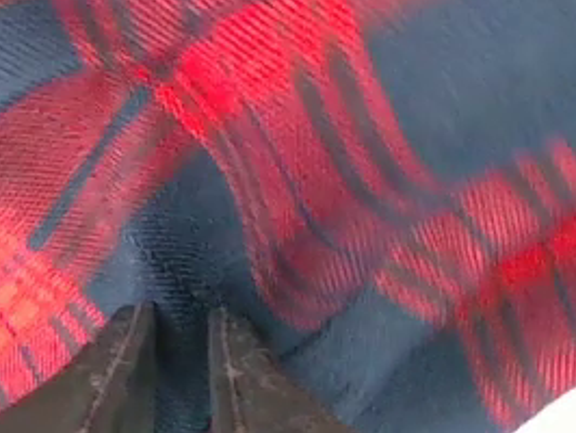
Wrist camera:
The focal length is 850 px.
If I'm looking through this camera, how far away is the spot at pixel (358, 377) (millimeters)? 105 millimeters from the camera.
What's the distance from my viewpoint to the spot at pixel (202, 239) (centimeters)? Approximately 13.7 centimeters.
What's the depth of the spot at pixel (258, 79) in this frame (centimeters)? I'd estimate 13.2 centimeters.
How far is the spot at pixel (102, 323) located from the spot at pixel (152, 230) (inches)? Estimated: 0.8 inches.
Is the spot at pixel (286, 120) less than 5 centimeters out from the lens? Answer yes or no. No.
